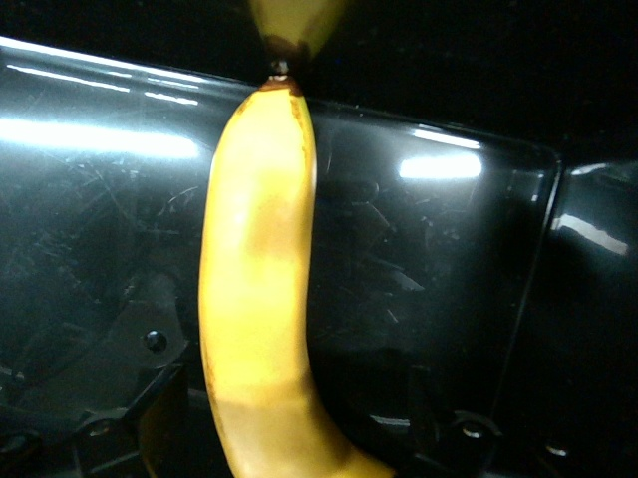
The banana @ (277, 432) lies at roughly 4.9 inches from the camera.
